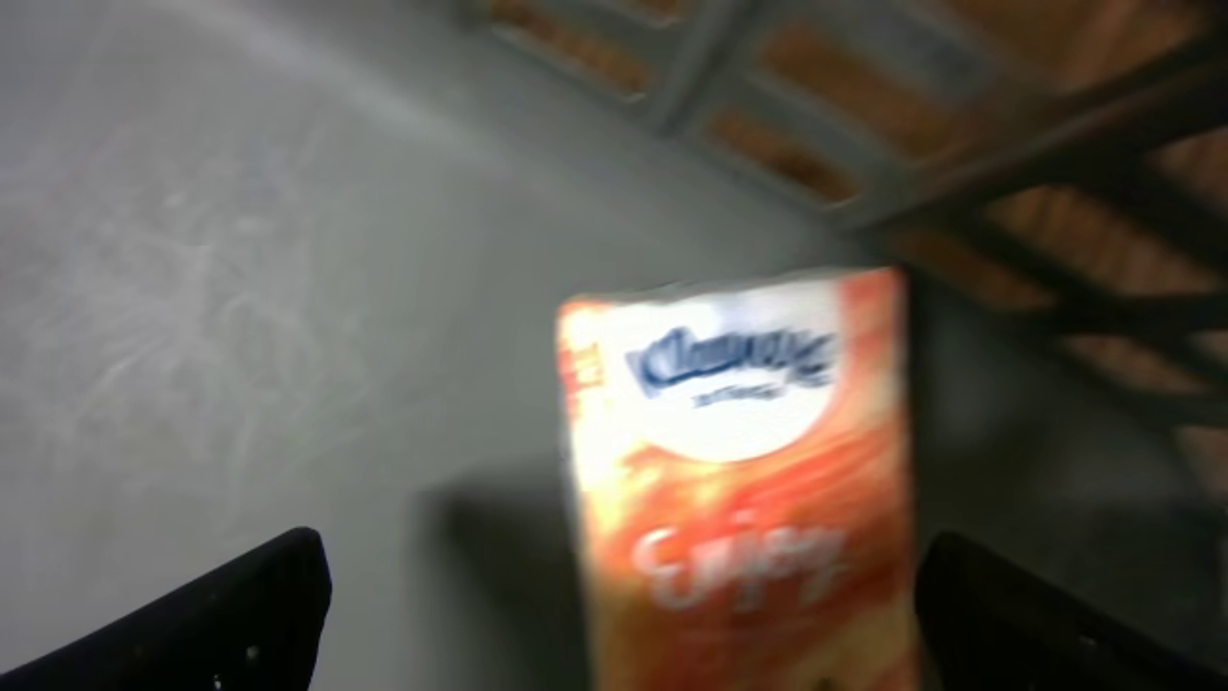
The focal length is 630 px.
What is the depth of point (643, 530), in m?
0.09
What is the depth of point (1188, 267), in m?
0.08
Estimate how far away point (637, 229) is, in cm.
12.4
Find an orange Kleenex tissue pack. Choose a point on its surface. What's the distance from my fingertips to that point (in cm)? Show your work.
Where the fingertips would meet: at (612, 567), depth ≈ 9.5 cm
Orange Kleenex tissue pack: at (739, 501), depth ≈ 9.2 cm
Ahead = object depth − fingertip depth = 9.2 − 9.5 = -0.3 cm
Right of the fingertips ≈ 1.9 cm
Down from the fingertips ≈ -1.1 cm
Total distance = √(ahead² + right² + down²) = √((-0.3)² + 1.9² + (-1.1)²) = 2.2 cm
